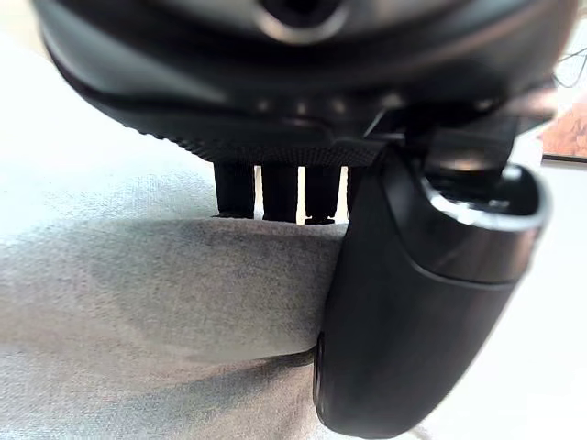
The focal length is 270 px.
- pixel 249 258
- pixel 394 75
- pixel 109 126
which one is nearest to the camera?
pixel 394 75

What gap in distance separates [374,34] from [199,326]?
0.071m

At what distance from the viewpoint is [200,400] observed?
0.296ft

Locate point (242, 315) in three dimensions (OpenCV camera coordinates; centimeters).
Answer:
(-1.6, 2.0, 6.9)

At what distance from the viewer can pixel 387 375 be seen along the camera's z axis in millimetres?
62

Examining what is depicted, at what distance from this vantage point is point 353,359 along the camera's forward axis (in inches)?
2.56

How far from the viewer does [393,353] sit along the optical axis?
2.32 inches

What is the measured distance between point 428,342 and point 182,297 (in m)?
0.058

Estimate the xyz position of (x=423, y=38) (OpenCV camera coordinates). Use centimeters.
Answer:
(1.8, -2.9, 4.1)

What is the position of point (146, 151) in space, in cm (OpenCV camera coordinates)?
(-7.1, -3.7, 12.3)

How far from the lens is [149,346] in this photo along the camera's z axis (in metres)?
0.075

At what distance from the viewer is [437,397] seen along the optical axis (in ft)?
0.213

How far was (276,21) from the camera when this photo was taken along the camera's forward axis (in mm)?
39

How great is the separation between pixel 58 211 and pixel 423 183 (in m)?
0.109

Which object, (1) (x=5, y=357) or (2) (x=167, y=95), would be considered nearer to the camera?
(2) (x=167, y=95)

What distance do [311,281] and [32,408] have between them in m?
0.090

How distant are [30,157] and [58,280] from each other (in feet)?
0.215

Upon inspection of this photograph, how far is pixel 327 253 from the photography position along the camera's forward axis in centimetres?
6.9

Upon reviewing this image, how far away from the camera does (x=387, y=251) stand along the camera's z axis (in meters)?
0.053

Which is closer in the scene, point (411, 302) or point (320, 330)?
point (411, 302)

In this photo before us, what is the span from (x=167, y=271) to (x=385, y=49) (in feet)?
0.219

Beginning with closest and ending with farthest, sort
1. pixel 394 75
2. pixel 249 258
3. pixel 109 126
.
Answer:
1. pixel 394 75
2. pixel 249 258
3. pixel 109 126

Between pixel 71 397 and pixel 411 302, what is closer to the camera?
pixel 411 302
